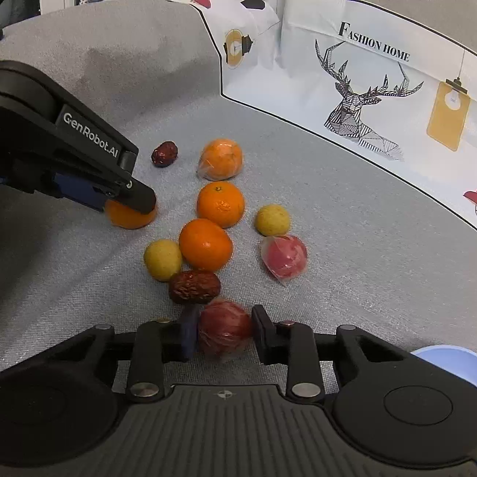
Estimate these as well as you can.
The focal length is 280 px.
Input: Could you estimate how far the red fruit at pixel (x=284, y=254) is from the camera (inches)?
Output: Approximately 7.0in.
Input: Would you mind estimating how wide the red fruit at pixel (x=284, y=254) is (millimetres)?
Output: About 30mm.
